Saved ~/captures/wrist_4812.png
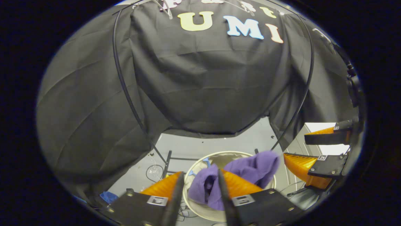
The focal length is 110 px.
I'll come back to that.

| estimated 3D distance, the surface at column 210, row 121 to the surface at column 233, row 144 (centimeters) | 37.4 |
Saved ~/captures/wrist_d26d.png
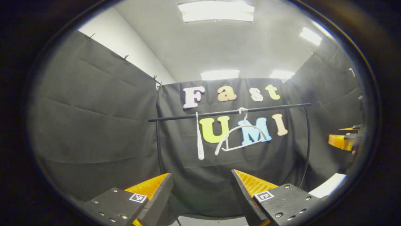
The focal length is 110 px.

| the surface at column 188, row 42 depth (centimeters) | 177.7 |
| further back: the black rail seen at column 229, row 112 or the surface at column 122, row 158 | surface at column 122, row 158 |
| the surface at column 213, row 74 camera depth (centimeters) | 314.0 |
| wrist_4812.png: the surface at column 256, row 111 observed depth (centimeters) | 111.1 |
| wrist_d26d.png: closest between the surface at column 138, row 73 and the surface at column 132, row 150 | surface at column 132, row 150 |
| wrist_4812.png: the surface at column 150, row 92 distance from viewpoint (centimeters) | 100.8 |
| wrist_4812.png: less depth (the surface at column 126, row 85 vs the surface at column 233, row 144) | surface at column 126, row 85 |
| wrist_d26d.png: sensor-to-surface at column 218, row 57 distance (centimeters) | 240.1 |
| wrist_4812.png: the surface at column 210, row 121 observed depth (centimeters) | 117.8 |
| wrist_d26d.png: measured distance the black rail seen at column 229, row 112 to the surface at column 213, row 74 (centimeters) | 293.7 |
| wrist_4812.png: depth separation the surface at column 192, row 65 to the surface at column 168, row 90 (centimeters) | 13.9 |
